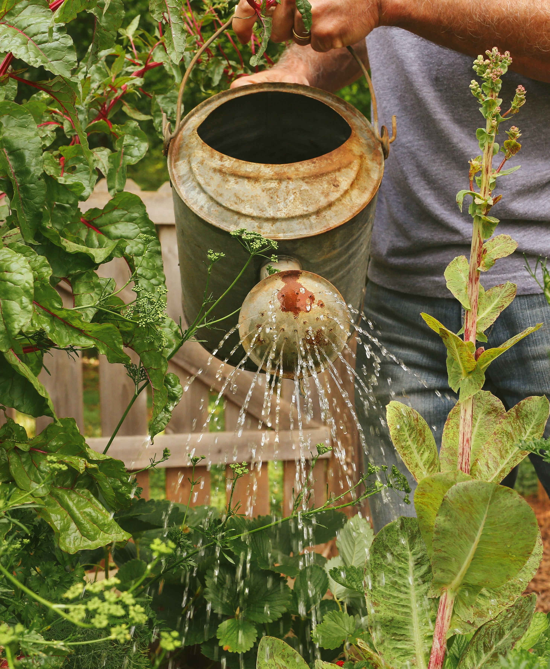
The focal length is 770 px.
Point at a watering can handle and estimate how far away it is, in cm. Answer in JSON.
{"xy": [213, 38], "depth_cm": 85.4}
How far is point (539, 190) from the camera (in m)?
0.997
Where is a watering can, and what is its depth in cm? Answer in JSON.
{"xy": [285, 203], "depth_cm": 79.8}
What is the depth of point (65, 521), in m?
0.669
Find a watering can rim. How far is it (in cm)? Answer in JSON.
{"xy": [310, 91], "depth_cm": 90.7}
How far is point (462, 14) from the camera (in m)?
0.819
